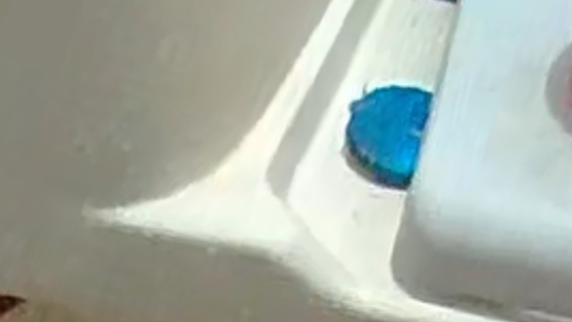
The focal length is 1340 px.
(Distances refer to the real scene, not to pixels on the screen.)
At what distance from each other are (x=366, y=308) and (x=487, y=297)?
0.06m

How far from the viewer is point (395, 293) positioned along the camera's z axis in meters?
0.59

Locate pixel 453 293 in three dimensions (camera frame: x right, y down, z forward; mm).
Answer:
(73, 58, 579)

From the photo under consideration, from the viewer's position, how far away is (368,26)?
0.74 metres

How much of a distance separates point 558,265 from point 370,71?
8.71 inches

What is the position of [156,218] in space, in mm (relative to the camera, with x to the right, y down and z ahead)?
(-57, 25, 601)

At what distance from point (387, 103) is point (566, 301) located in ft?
0.49

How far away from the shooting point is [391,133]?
64.5cm

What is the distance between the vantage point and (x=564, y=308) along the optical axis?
0.57m

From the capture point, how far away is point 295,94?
66.3cm

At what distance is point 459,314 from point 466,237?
0.04 meters

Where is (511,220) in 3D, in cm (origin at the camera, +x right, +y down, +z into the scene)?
(9.5, 2.5, 56.1)

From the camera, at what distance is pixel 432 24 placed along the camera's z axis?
0.76 meters

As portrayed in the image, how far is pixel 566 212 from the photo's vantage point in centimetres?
56.1

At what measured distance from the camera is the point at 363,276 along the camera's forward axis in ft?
1.98

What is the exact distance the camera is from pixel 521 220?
56.1cm

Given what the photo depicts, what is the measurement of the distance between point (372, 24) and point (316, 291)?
19.9 centimetres

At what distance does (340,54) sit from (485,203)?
0.19 metres
